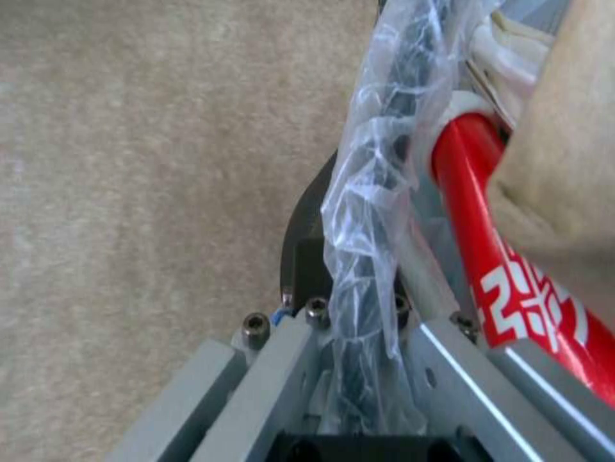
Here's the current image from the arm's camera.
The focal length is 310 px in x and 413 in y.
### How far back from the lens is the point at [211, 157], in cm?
39.7

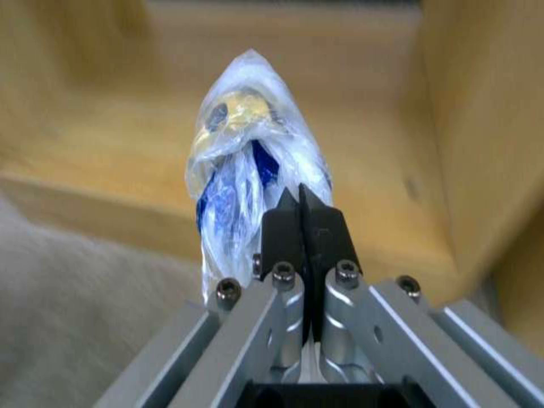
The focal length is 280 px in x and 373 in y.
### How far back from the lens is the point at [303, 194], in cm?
13.8

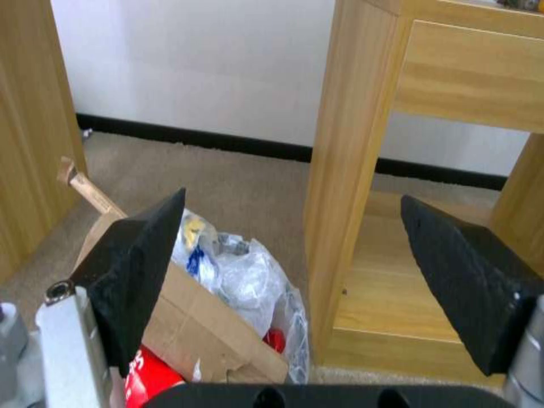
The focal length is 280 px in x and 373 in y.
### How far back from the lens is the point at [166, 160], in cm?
105.3

